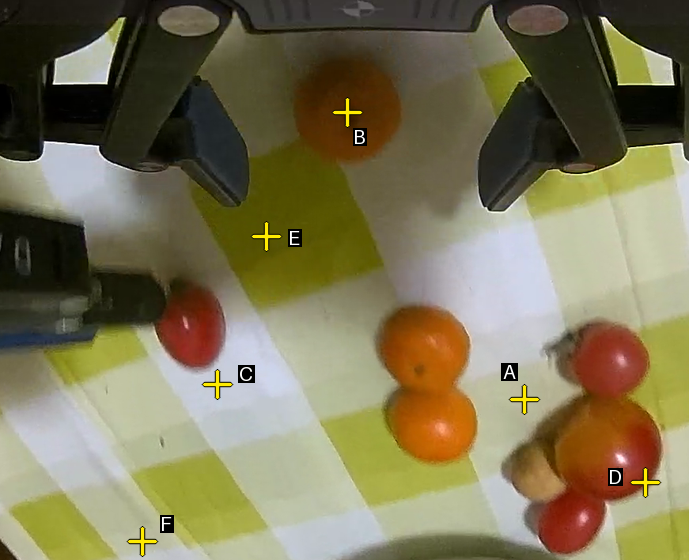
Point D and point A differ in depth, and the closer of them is point D.
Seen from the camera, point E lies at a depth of 22.1 cm.
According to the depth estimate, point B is 17.5 cm from the camera.
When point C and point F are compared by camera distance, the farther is point F.
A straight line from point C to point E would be 7.5 cm long.
